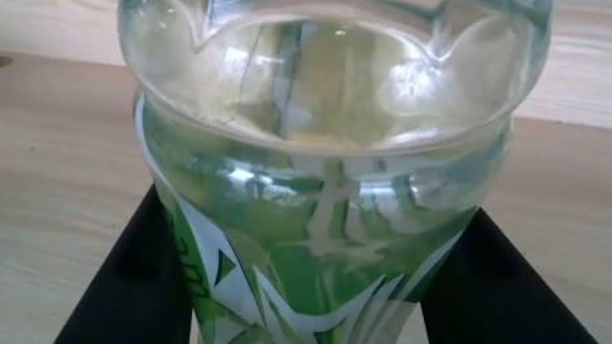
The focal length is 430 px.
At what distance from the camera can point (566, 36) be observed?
1.362 ft

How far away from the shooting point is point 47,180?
334 mm

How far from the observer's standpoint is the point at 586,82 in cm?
43.7

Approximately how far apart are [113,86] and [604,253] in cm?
47.9

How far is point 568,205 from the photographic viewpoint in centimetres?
35.3

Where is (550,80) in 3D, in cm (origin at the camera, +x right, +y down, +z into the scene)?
(23.8, -9.0, 44.1)

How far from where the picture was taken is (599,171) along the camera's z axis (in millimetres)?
394

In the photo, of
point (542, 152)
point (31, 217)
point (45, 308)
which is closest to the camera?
point (45, 308)

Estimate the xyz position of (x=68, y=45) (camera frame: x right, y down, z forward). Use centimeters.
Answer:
(-30.9, -16.4, 53.4)

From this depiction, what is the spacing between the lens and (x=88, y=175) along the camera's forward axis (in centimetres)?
34.3

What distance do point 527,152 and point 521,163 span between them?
2.2 cm

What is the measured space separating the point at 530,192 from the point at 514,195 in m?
0.02

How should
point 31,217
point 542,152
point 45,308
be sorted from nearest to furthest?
1. point 45,308
2. point 31,217
3. point 542,152

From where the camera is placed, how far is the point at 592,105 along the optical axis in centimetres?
44.8

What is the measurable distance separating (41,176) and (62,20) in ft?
0.92

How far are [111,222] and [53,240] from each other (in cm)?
3.9

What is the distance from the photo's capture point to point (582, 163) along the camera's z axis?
402 millimetres

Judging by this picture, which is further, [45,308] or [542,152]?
[542,152]

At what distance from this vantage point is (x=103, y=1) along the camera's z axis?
493mm

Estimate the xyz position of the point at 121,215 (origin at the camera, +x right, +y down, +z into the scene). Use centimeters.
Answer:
(-13.6, 3.2, 30.8)

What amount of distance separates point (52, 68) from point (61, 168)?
0.24 m

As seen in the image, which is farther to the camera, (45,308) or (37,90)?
(37,90)
